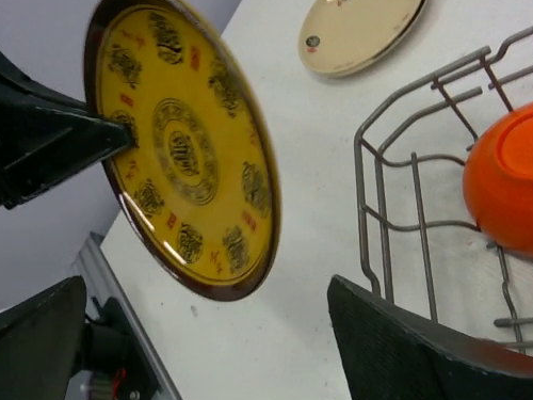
[request] Distance the end effector must still advance to draw level with the orange bowl at (501, 178)?
[reply] about 107 millimeters
[request] How far must the fingertips go to be at the patterned plate at (195, 187)?
[reply] about 74 millimeters
[request] What advance is still needed to bring the fingertips level with the dish rack at (463, 73)?
[reply] about 178 millimeters
[request] How far do I shift left or right to line up with the orange bowl at (501, 178)?
[reply] 186 millimeters to the right
[request] Where does the dish rack at (463, 73) sit, left or right, with respect to the gripper?
[reply] right
